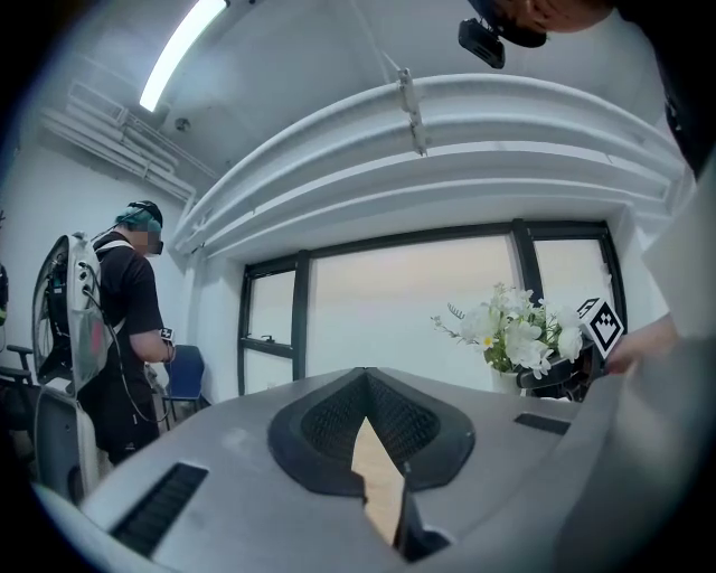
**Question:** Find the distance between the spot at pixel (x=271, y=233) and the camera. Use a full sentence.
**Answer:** The distance from the camera to the spot at pixel (x=271, y=233) is 1289 mm.

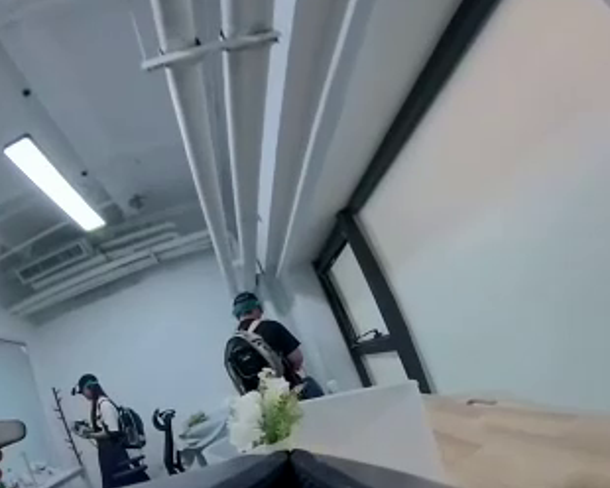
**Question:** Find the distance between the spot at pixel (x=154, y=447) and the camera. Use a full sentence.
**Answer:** The distance from the camera to the spot at pixel (x=154, y=447) is 2507 mm.

